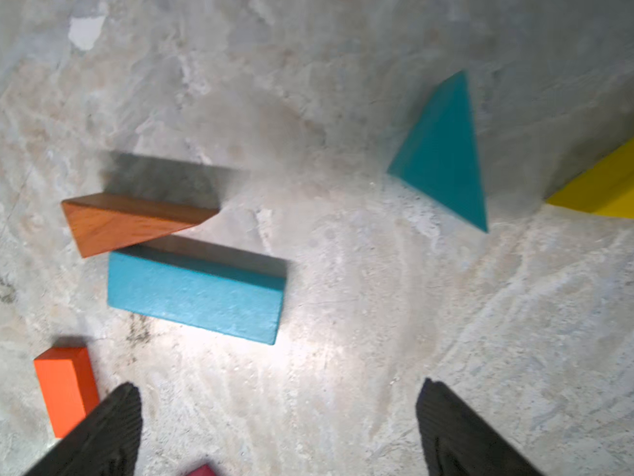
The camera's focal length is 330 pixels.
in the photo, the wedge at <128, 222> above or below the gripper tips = above
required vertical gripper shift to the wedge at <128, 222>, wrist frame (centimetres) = up by 3
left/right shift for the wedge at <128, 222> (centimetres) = left by 7
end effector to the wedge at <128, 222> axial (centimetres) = 7
